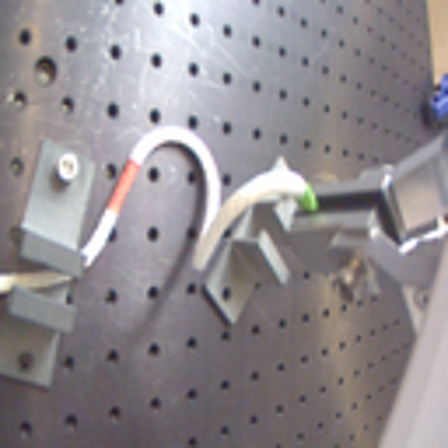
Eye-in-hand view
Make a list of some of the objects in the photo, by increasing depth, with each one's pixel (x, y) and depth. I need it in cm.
1. gray metal bracket: [33, 323]; 13.8 cm
2. gray metal bracket: [250, 260]; 22.7 cm

